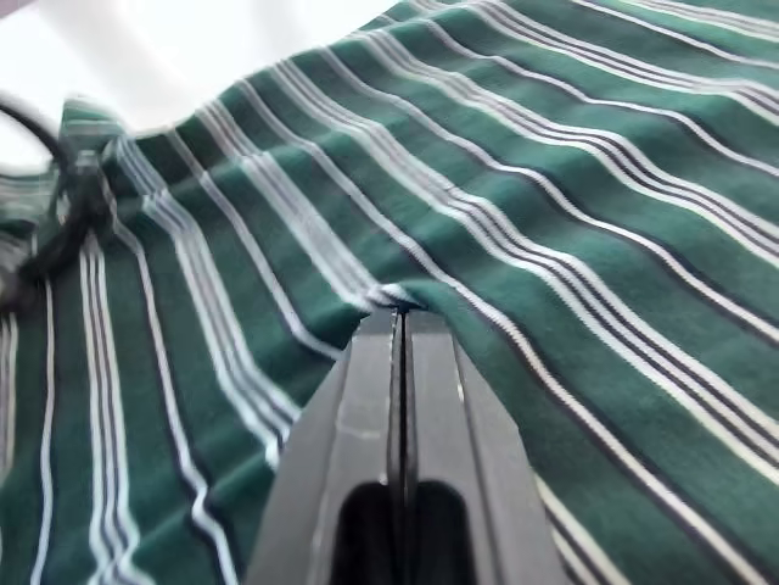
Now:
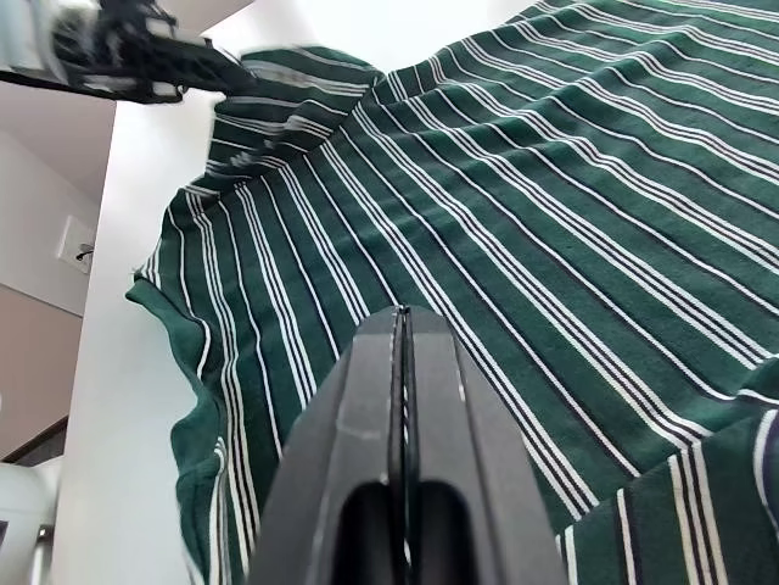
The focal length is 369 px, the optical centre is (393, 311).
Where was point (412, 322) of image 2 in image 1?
on the gripper
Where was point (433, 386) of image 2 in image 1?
on the gripper
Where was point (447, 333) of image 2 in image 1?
on the gripper
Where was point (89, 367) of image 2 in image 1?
out of view
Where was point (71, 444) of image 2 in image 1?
out of view
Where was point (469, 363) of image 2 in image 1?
on the gripper
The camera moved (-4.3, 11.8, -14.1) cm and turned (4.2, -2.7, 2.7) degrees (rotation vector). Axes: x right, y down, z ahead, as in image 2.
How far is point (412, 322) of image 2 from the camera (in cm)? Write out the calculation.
Match in image 1: it moves with the camera, so can't triangulate
Estimated depth ~ 8.3 cm
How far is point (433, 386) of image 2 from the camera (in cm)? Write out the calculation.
Match in image 1: it moves with the camera, so can't triangulate
Estimated depth ~ 6.6 cm
